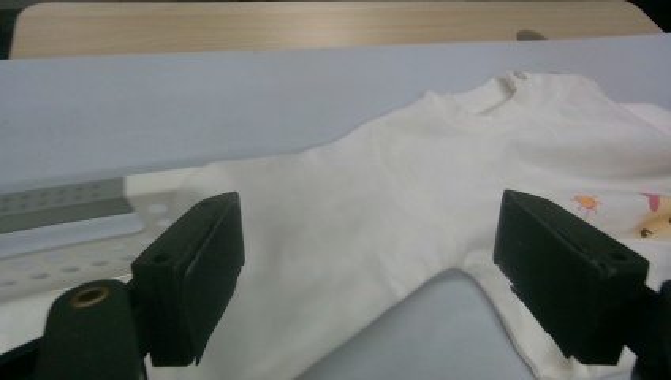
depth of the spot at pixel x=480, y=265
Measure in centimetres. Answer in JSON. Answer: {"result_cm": 24.6}
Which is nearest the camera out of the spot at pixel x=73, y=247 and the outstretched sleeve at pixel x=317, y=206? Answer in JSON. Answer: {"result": "spot at pixel x=73, y=247"}
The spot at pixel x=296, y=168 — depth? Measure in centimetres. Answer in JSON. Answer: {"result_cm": 25.6}
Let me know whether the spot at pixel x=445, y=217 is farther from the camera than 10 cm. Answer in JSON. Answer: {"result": true}
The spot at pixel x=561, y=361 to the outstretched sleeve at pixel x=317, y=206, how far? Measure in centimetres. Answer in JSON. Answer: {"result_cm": 19.1}
